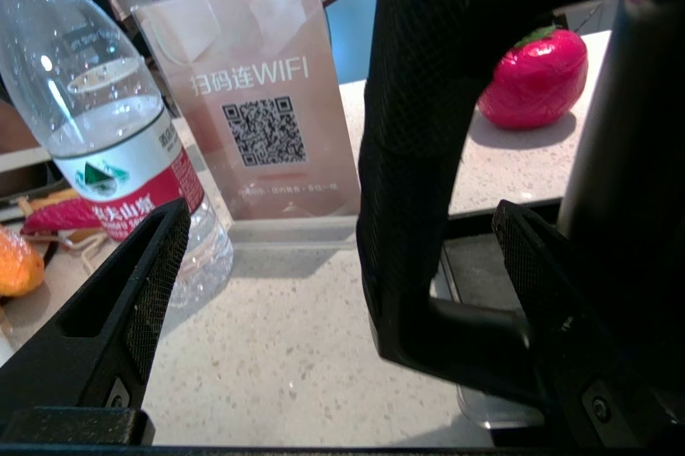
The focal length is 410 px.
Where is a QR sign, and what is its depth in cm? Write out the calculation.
Pixel: (261, 119)
Edge pixels: (259, 99), (269, 164)
Span in pixels = √((269 - 259)² + (164 - 99)²) = 66 px
Real span ≈ 4.2 cm
Distance = focal length · real span / span in pixels = 410 · 4.2 / 66 = 26.1 cm
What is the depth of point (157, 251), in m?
0.10
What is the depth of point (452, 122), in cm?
7.5
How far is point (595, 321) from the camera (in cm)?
7.9
